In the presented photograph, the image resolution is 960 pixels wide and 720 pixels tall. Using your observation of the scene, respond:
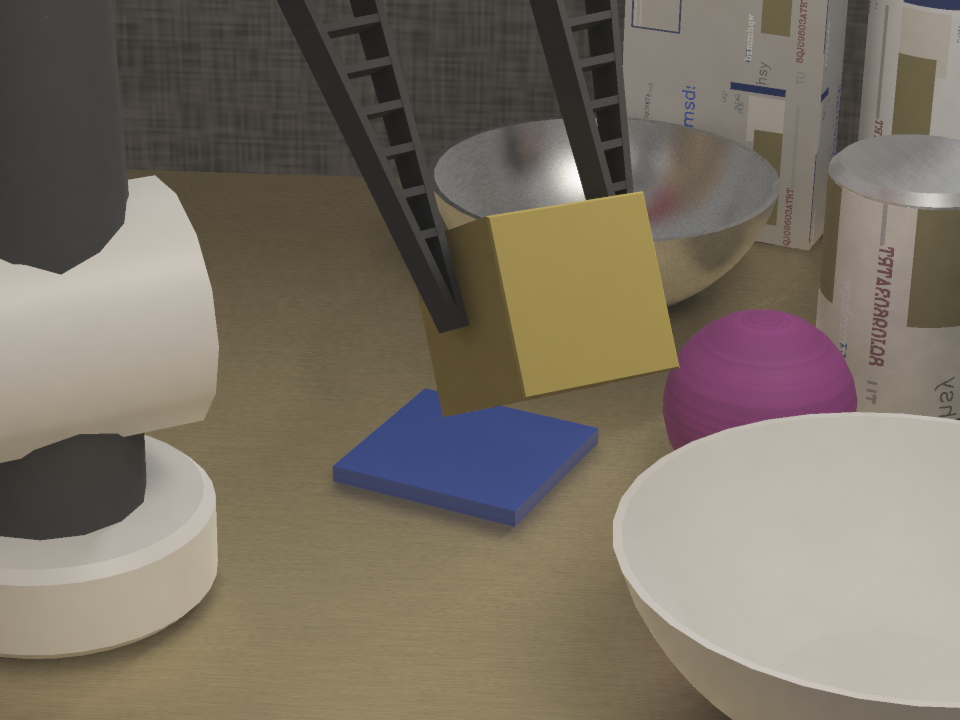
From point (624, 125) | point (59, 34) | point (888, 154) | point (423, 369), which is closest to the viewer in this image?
point (624, 125)

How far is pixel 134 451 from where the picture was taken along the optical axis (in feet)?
2.856

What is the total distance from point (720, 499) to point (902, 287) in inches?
5.74

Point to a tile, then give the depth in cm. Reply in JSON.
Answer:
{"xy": [467, 458], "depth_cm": 97.9}

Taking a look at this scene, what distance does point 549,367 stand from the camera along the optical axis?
1.645ft

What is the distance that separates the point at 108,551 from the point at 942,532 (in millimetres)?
292

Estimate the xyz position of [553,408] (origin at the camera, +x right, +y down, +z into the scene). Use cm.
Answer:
(3.0, 2.0, 103.6)

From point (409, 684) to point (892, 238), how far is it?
269mm

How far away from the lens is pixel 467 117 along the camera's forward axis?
1565 millimetres

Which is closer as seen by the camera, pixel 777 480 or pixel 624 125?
pixel 624 125

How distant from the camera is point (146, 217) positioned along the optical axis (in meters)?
0.845

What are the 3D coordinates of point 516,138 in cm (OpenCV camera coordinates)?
(1.7, -10.5, 118.7)

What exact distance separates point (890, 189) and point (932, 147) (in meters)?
0.052

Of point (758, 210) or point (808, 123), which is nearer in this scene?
point (758, 210)

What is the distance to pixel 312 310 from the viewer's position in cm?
112.1

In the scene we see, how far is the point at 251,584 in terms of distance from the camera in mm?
903

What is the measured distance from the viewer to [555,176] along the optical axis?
1.195 meters

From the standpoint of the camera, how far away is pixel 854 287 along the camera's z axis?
3.232 ft
